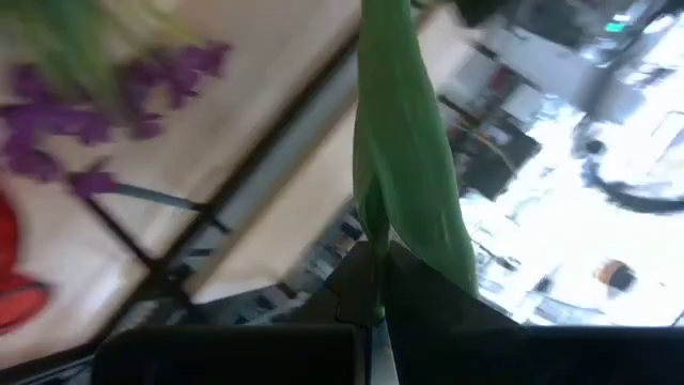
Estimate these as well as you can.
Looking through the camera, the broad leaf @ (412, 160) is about 0.077 m away.
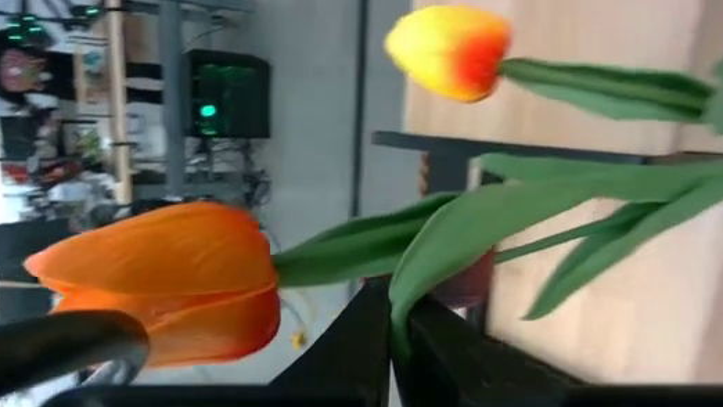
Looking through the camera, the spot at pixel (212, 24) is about 2.878 m away.
